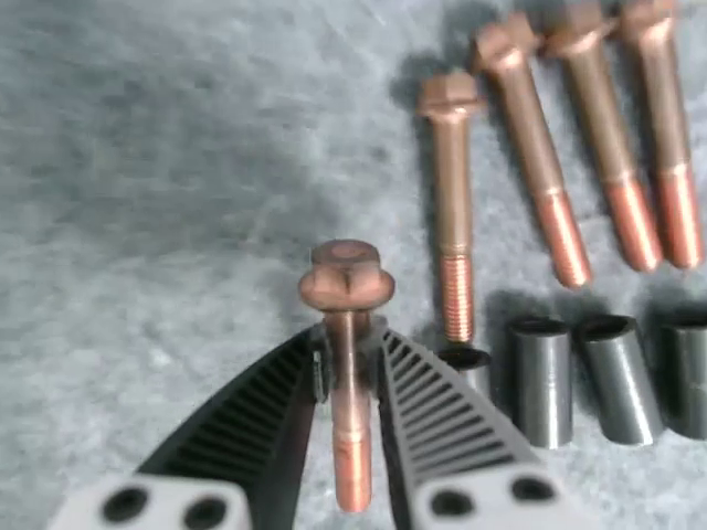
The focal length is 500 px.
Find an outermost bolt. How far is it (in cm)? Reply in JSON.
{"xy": [646, 21], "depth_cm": 12.6}
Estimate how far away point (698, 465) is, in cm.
16.2
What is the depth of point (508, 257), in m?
0.15
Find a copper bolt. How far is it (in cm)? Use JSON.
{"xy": [504, 43], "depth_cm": 12.8}
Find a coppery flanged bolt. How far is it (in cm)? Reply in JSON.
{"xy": [450, 98], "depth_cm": 13.0}
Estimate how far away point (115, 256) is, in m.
0.15
